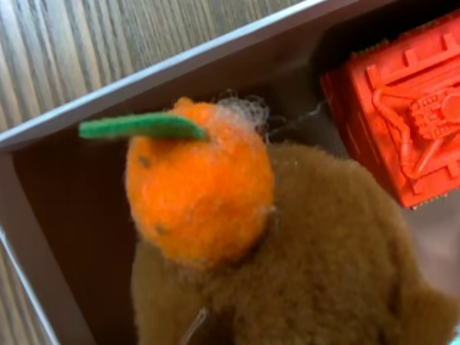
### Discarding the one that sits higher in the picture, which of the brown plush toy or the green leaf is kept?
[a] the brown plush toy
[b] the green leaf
[a]

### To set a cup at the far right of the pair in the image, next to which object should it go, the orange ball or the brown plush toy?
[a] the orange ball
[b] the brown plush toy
[b]

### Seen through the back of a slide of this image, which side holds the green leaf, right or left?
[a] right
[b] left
[a]

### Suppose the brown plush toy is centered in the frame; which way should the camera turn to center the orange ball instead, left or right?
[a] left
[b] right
[a]

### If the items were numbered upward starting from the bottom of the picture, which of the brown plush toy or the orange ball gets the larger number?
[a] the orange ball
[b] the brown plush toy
[a]

